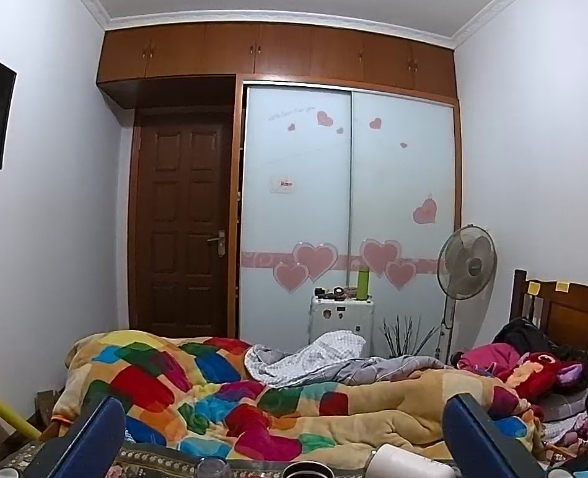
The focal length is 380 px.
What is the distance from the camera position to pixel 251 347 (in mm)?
1366

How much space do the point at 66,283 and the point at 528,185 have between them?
2703 millimetres

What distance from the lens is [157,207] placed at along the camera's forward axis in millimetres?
2983

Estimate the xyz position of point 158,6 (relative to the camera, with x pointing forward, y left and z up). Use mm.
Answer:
(2158, 898, 1636)

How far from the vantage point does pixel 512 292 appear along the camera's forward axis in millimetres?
1868

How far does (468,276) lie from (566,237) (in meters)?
0.656

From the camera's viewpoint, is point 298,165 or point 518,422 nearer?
point 518,422

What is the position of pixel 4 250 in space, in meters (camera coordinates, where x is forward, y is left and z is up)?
(1.369, 1.309, -0.007)

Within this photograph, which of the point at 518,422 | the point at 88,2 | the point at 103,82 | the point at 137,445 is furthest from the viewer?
the point at 103,82

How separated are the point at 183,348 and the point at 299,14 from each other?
2.287m

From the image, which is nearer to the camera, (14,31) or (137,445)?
(137,445)

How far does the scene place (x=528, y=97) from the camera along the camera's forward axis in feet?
5.499

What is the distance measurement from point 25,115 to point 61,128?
41.4 cm

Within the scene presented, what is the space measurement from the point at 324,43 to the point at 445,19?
0.878m

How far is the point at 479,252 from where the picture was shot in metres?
1.993

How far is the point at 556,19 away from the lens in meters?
1.316

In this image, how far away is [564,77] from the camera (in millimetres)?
1358

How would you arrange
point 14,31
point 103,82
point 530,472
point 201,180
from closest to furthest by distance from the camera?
point 530,472
point 14,31
point 103,82
point 201,180

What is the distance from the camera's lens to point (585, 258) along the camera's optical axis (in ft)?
4.225

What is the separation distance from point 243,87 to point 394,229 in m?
1.377

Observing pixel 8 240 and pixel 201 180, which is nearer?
pixel 8 240

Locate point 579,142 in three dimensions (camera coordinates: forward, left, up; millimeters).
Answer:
(1316, -1264, 480)

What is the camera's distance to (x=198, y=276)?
300.9 cm
